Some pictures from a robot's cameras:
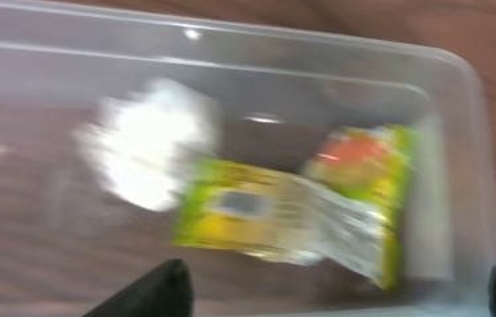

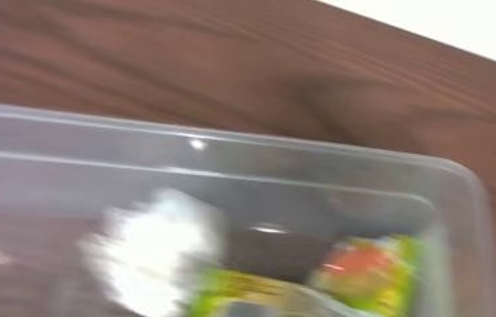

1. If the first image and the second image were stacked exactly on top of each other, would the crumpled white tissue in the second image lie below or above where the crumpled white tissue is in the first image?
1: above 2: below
2
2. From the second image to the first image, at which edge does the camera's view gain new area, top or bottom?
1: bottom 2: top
1
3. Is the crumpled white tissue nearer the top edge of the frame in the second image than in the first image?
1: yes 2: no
2
